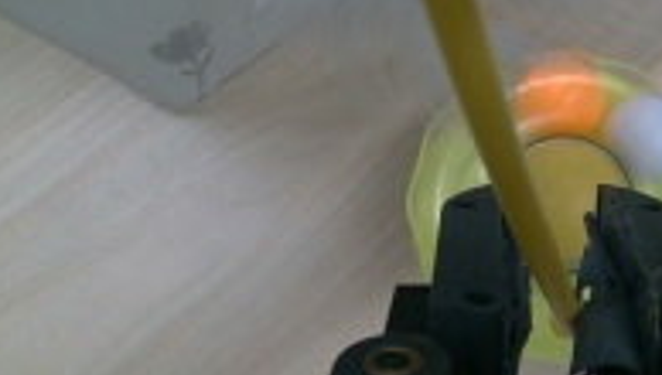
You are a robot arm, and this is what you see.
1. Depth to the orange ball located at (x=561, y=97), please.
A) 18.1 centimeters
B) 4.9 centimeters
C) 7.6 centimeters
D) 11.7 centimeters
A)
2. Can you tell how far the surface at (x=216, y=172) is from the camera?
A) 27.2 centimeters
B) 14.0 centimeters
A)
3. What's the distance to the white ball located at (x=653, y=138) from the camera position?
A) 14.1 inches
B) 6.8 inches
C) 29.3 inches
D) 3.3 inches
B)
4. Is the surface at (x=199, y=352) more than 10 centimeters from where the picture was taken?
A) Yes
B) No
A)
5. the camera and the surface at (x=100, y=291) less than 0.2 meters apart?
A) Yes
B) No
B)
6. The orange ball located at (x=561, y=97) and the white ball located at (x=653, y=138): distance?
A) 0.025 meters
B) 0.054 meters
A)
